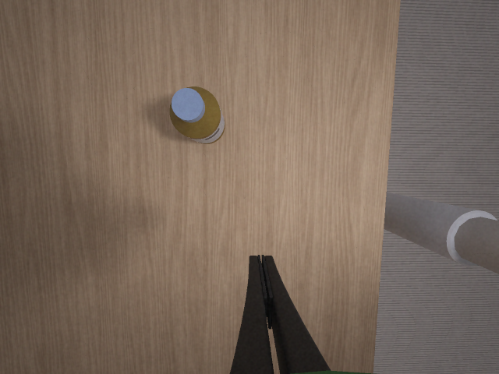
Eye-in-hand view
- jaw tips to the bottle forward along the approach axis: 11 cm
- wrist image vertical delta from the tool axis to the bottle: Up 10 cm
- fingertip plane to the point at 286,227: 23 cm
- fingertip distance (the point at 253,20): 34 cm
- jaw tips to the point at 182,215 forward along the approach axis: 22 cm
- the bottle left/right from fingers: Left 5 cm
